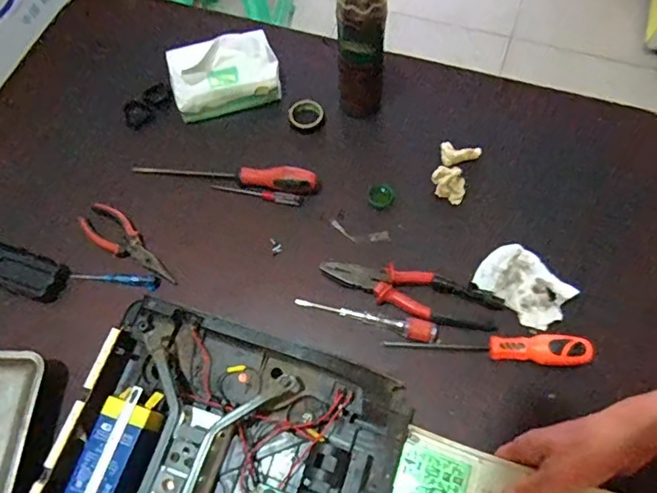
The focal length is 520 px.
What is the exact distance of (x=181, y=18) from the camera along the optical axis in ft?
2.71

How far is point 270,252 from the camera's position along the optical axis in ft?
2.12

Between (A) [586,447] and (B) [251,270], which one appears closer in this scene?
(A) [586,447]

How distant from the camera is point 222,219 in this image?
0.66 metres

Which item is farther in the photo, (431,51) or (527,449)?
(431,51)

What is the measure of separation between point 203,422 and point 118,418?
0.271ft

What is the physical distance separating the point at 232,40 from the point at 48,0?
0.80 meters

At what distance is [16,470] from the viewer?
20.54 inches

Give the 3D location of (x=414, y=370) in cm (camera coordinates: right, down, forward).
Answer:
(9.6, 13.8, 57.3)

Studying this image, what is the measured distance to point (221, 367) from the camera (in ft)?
1.80

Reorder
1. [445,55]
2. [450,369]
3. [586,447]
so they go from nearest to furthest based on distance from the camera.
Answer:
[586,447] → [450,369] → [445,55]

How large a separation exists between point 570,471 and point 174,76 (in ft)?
2.11

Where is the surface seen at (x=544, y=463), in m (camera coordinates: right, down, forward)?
(0.187, 0.188, 0.448)

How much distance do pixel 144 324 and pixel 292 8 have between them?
1554 millimetres

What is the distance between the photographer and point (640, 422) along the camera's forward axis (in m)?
0.42

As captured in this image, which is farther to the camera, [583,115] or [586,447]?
[583,115]

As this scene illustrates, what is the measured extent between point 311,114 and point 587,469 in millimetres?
530

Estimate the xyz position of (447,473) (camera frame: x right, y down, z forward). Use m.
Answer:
(0.120, 0.229, 0.522)

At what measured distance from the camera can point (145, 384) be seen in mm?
563

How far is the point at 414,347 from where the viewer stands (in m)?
0.58

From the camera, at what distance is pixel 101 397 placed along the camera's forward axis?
54.1 centimetres

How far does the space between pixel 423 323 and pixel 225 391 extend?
23.0cm

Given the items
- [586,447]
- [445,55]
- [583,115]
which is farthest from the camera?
[445,55]
